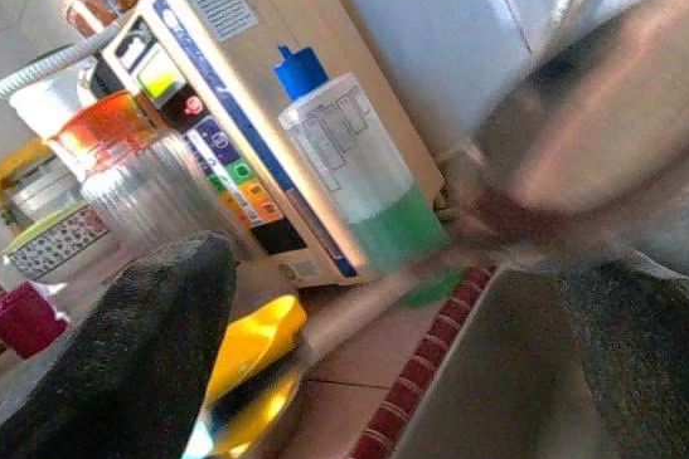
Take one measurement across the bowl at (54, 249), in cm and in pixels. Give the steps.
Actual size ≈ 8.3 cm
Opposite edges: (19, 270), (102, 223)
Size in pixels = √((102 − 19)² + (270 − 223)²) = 95 px
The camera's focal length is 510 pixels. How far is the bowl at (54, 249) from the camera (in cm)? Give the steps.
Distance from the camera = focal length × actual size ÷ size in pixels = 510 × 8.3 ÷ 95 = 44.6 cm
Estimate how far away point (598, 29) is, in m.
0.110
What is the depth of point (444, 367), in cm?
33.0
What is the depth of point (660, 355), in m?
0.069
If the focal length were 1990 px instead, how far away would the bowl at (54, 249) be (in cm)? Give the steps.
Distance from the camera = focal length × actual size ÷ size in pixels = 1990 × 8.3 ÷ 95 = 173.9 cm
